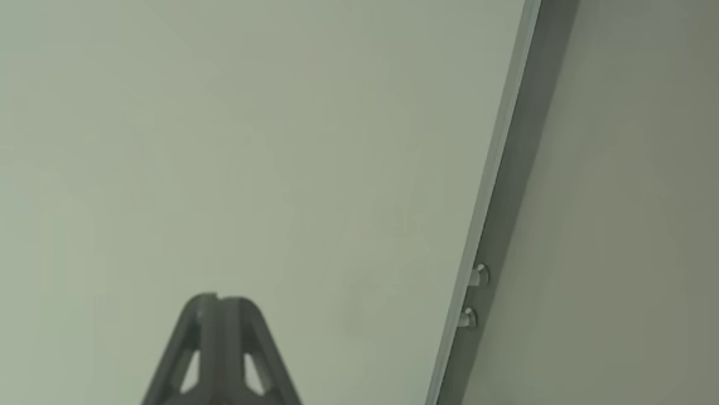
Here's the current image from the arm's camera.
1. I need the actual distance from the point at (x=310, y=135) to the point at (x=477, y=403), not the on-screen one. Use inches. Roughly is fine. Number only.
23
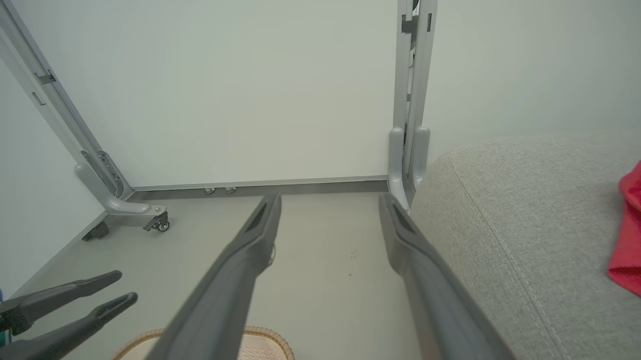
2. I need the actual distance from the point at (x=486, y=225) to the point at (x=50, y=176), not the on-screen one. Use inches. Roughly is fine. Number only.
39
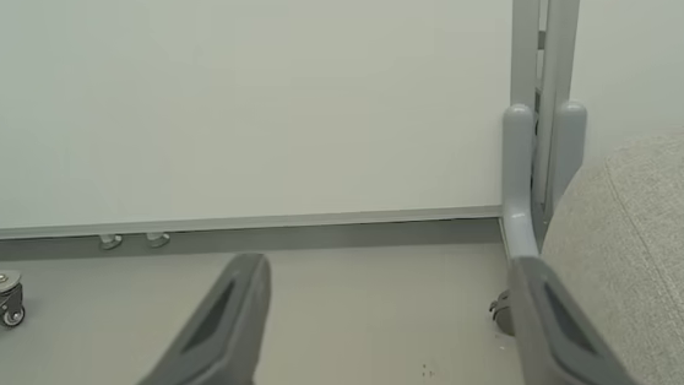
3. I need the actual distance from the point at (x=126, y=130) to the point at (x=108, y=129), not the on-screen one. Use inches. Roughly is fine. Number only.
1
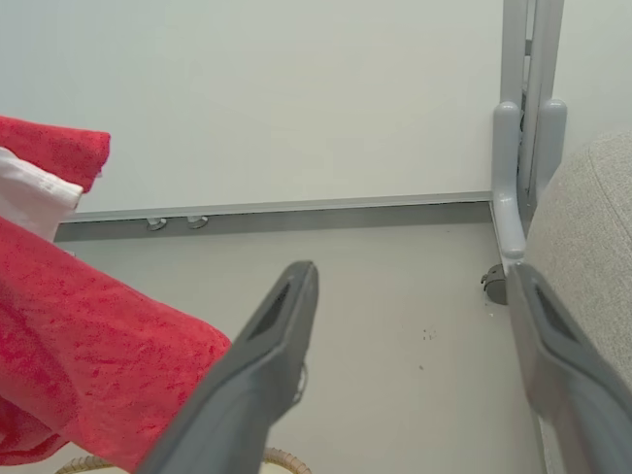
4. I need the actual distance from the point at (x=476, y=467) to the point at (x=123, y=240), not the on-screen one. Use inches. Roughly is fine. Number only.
31
